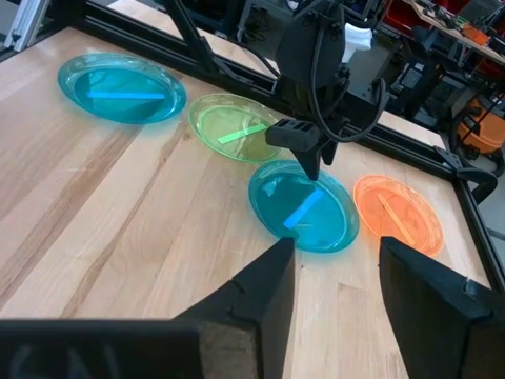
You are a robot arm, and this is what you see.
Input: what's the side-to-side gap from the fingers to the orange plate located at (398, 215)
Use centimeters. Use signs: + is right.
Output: 13.6
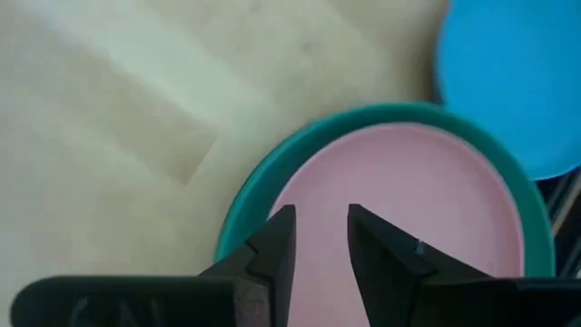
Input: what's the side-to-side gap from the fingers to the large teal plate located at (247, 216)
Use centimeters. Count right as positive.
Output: -4.0
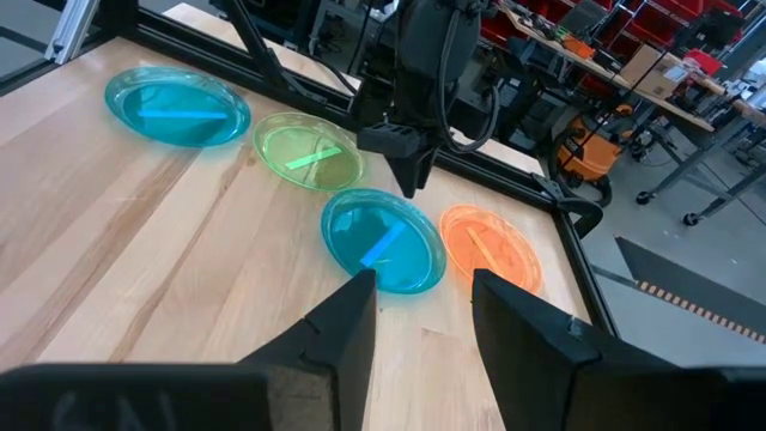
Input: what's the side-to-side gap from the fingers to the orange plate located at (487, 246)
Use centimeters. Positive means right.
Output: 13.0
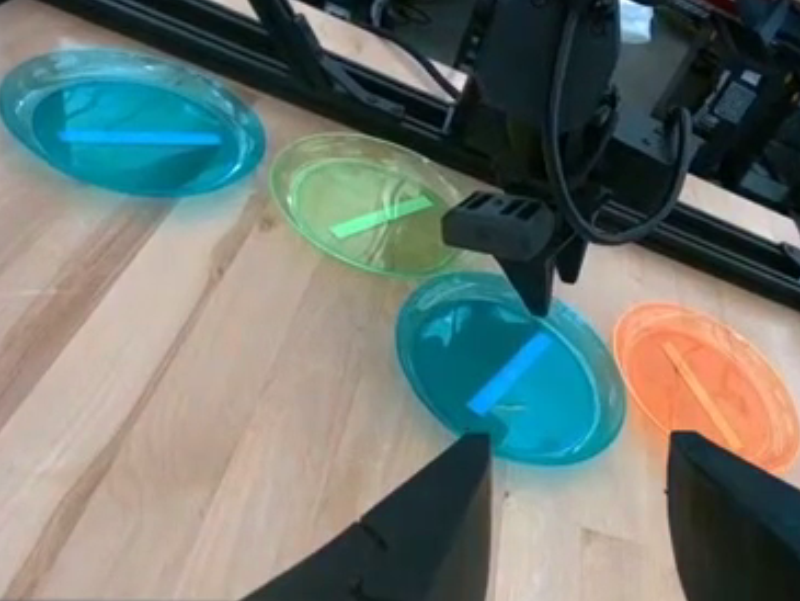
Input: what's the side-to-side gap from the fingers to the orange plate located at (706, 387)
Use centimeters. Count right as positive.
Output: 13.6
